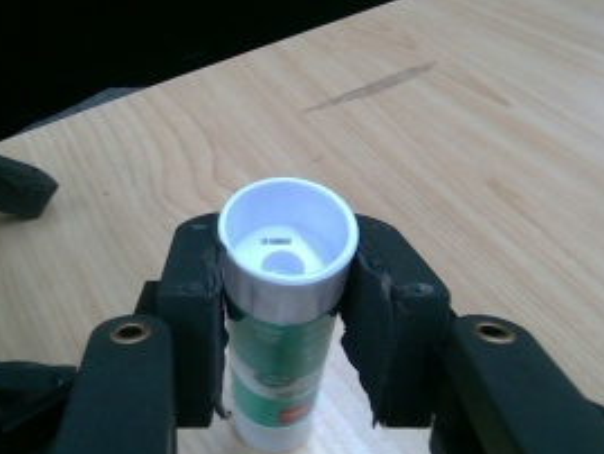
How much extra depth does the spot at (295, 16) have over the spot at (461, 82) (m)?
0.125 m
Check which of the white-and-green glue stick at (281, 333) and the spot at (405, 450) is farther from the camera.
the spot at (405, 450)
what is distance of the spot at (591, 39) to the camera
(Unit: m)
0.319 m
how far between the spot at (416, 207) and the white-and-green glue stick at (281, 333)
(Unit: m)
0.146 m
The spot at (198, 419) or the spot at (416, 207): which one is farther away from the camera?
the spot at (416, 207)
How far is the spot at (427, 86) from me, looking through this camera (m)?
0.284 m
